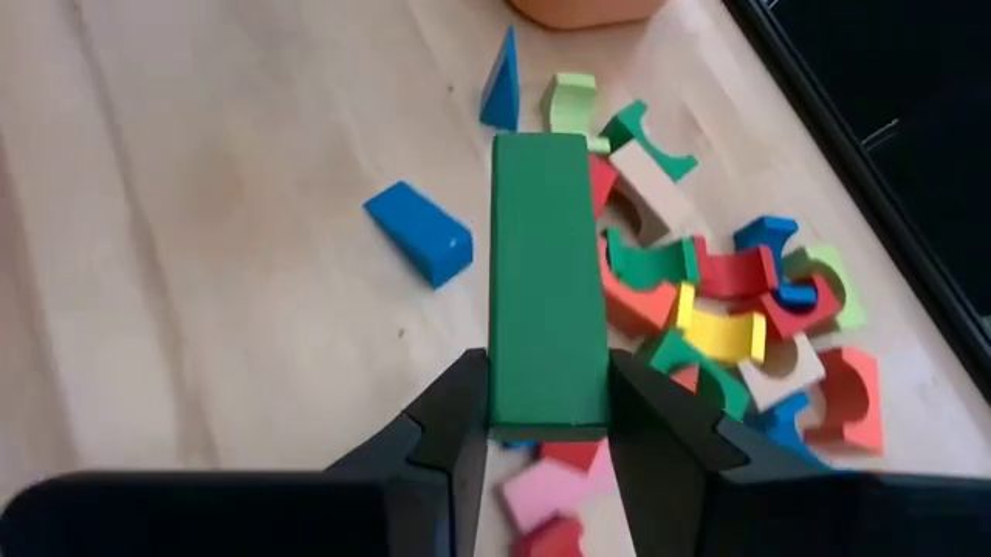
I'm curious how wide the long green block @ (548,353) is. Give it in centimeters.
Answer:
2.3 cm
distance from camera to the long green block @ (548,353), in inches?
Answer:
3.8 in
